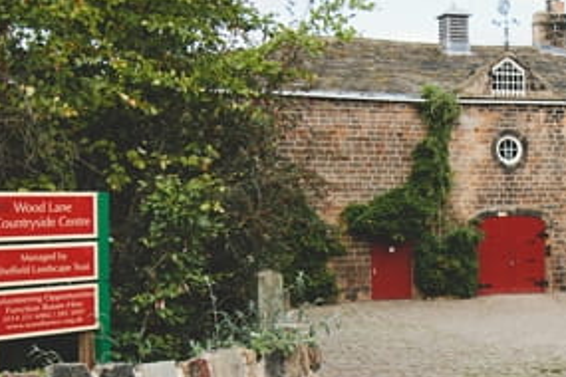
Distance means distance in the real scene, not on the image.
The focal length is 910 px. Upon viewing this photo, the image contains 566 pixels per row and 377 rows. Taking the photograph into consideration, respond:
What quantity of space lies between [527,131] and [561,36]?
4.85 meters

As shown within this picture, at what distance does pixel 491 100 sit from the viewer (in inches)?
1009

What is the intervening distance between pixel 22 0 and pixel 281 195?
279 centimetres

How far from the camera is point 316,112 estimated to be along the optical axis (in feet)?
80.7

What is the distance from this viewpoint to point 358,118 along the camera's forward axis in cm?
2489

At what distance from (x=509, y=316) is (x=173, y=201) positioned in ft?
52.3

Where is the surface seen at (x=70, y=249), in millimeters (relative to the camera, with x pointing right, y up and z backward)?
(-1507, -437, -6748)

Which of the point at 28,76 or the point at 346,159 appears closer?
the point at 28,76

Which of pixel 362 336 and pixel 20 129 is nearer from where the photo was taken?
pixel 20 129

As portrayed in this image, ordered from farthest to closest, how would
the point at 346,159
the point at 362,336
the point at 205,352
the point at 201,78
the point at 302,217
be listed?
the point at 346,159, the point at 362,336, the point at 302,217, the point at 201,78, the point at 205,352

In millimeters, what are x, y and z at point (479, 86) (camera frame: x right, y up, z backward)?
(5658, 2955, -25748)

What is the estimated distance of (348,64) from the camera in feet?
84.5

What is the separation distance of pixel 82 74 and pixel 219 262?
2.09 m

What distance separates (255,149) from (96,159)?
4.67 ft

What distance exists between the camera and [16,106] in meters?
7.08

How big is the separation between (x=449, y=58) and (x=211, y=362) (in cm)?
2214

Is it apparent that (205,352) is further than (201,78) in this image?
No

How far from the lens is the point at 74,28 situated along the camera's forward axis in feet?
26.2

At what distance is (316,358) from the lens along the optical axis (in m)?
7.60

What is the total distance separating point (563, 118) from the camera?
86.4 ft

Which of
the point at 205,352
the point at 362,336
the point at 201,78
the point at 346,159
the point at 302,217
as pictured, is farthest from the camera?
the point at 346,159

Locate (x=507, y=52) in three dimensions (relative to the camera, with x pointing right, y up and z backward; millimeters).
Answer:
(6771, 4123, -26918)

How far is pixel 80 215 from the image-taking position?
6.84m
